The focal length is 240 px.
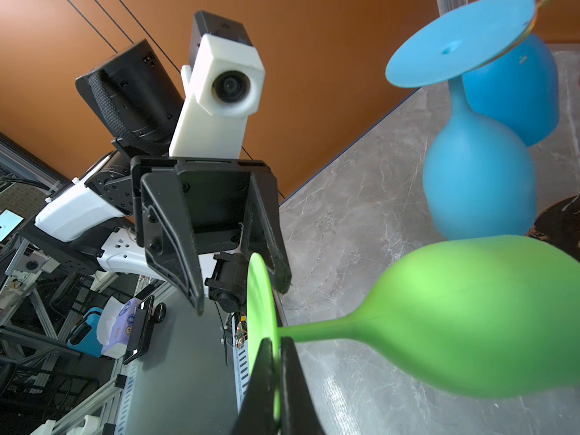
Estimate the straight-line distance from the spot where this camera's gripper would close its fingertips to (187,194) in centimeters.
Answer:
11.1

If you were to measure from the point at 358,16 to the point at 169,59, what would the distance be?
0.452m

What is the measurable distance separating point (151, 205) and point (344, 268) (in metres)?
0.391

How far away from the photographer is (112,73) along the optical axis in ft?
0.563

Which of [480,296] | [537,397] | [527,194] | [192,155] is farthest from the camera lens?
[537,397]

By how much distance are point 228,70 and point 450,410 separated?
38.6 centimetres

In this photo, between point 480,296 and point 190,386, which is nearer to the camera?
point 480,296

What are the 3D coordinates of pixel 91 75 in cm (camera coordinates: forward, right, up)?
(16.7, -14.5, 9.7)

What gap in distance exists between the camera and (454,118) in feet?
0.621

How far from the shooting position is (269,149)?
68.1cm

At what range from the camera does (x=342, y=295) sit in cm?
44.2

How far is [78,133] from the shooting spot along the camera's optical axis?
0.527 metres

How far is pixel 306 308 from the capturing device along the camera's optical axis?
18.46 inches

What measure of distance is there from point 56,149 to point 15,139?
0.234 feet

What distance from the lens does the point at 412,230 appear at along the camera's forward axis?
44.0 cm

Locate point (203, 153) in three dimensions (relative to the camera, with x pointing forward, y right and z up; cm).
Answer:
(17.2, -6.3, 4.3)

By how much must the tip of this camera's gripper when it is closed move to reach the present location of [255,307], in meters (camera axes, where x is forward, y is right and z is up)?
(0.023, -0.011, 0.007)

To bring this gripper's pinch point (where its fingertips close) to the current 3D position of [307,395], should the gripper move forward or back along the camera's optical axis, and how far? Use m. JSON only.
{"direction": "back", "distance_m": 0.028}

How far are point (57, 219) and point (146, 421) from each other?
0.473 metres

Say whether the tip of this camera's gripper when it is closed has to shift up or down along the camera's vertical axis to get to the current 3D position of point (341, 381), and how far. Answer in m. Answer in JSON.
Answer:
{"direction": "down", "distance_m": 0.175}

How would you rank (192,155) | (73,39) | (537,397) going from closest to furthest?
1. (192,155)
2. (537,397)
3. (73,39)

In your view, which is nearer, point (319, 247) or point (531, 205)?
point (531, 205)

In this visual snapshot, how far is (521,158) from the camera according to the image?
19.4cm

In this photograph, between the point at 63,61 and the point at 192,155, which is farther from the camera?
the point at 63,61

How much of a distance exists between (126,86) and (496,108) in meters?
0.335

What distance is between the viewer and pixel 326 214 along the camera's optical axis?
584 mm

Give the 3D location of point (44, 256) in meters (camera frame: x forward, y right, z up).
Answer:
(0.360, -0.384, -0.056)
